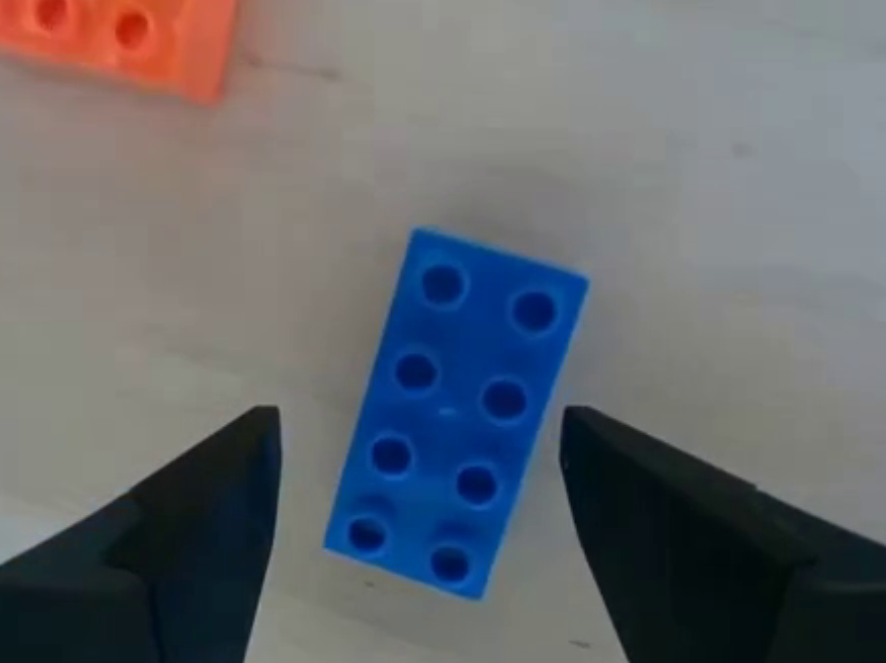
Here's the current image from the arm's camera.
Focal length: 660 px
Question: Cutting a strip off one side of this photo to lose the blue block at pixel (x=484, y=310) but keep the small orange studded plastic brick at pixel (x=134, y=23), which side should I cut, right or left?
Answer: Right.

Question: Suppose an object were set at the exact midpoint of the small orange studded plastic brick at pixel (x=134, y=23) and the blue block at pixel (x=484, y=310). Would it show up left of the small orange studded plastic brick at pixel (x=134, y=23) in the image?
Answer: No.

